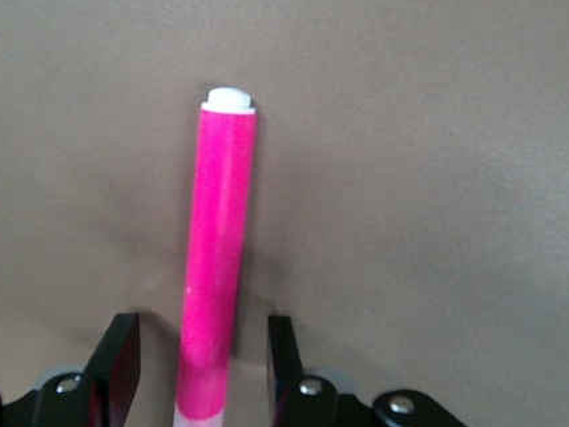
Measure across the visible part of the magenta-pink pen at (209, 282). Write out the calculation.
Actual size ≈ 1.4 cm
Opposite edges: (187, 280), (237, 285)
Size in pixels = √((237 - 187)² + (285 - 280)²) = 50 px
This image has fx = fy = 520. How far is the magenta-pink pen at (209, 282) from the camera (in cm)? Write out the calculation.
Distance from the camera = focal length · actual size / size in pixels = 520 · 1.4 / 50 = 14.6 cm
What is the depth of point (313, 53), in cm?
14.3
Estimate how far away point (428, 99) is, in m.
0.143
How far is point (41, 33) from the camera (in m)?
0.147
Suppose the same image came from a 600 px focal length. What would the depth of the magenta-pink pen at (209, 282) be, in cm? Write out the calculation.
Distance from the camera = focal length · actual size / size in pixels = 600 · 1.4 / 50 = 16.8 cm
